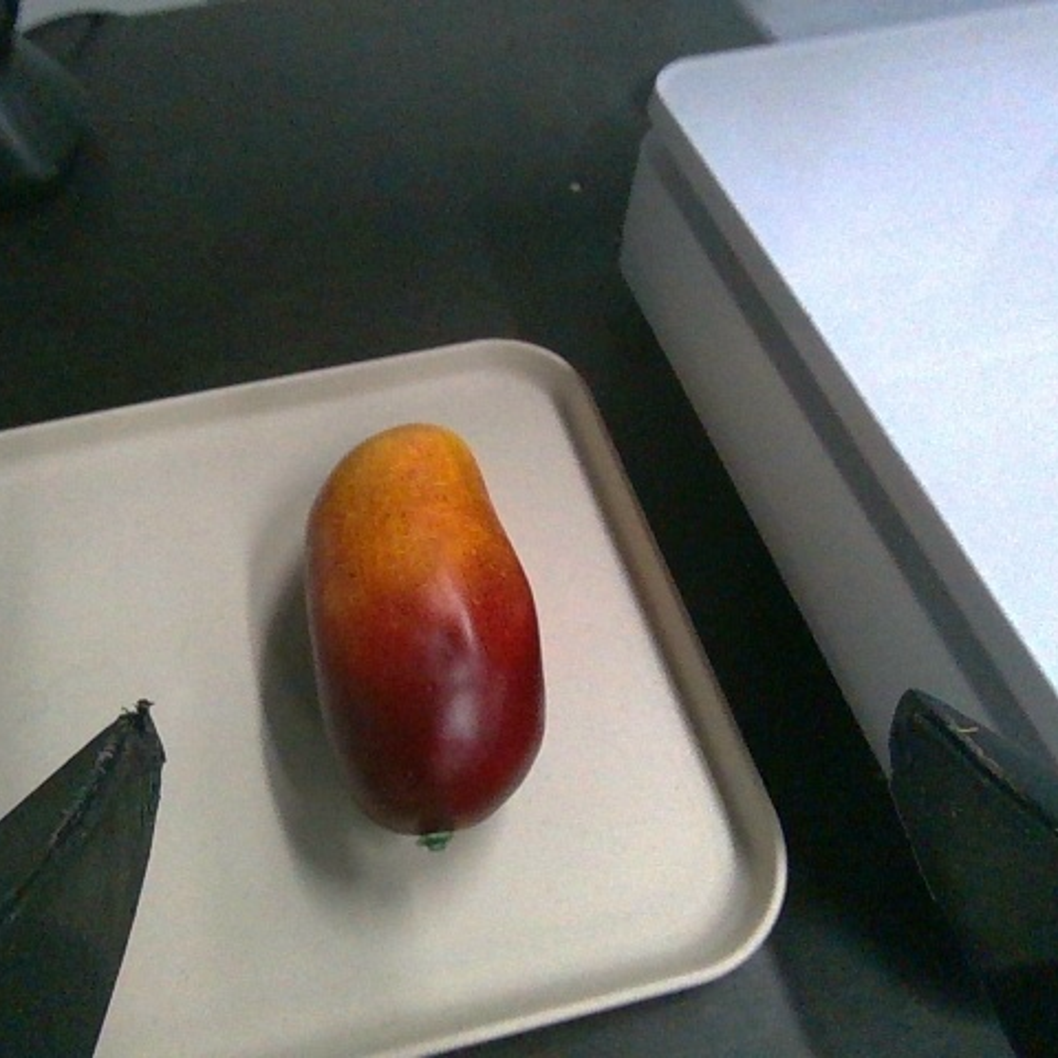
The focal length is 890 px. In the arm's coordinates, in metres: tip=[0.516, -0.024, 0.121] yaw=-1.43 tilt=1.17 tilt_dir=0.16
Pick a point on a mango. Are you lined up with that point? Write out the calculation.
Mango: at (422, 607)
Spot straight below the gripper: (508, 986)
Offset right in the image ≈ -0.017 m
Offset up in the image ≈ 0.074 m
Image right, in the arm's axes = (cos(yaw), sin(yaw)) = (cos(-1.43), sin(-1.43)) = (0.140, -0.990)
Image up, in the arm's axes = (-sin(yaw), cos(yaw)) = (0.990, 0.140)
Move = offset right × image right + offset up × image up = -0.017 × (0.140, -0.990) + 0.074 × (0.990, 0.140) = (0.071, 0.027) m
New position = tip + move = (0.516, -0.024) + (0.071, 0.027) = (0.587, 0.003) m
Distance to move = √(0.071² + 0.027²) = 0.076 m
Lined up (within 0.02 m)? 0.076 ≥ 0.02, so no
